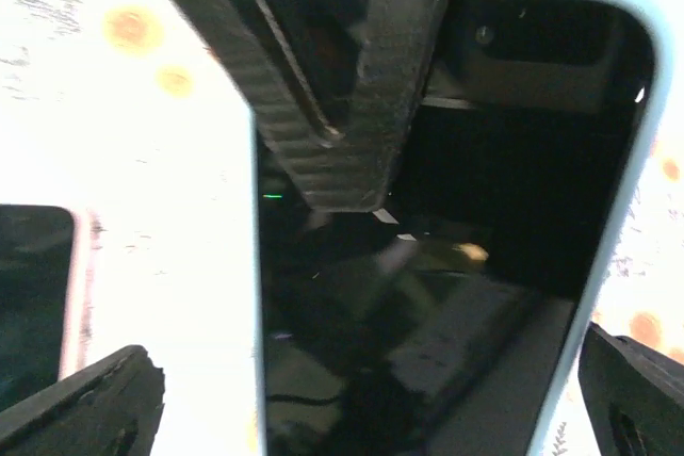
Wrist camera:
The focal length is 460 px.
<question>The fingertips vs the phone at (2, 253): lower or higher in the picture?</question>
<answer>Lower.</answer>
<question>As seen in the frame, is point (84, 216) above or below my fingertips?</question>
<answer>Above.</answer>
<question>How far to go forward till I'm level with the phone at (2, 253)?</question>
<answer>Roughly 0.120 m.</answer>
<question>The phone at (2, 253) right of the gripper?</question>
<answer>no</answer>
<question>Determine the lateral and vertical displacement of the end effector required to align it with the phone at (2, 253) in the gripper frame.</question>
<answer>0.192 m to the left, 0.049 m down.</answer>
